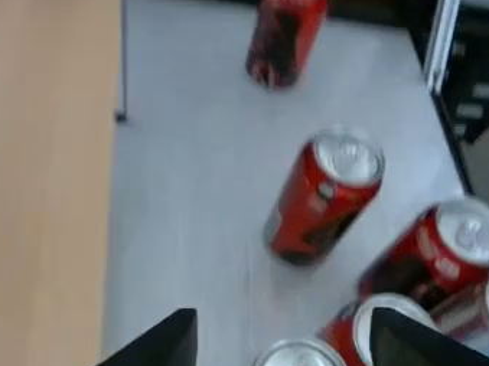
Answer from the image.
The off-center distance of the red can @ (443, 257) from the gripper centerline is 0.129 m to the right.
The lateral correction needed for the canned beverage @ (338, 170) is to the right.
The gripper's remaining advance to be level with the red can @ (443, 257) is 0.198 m.
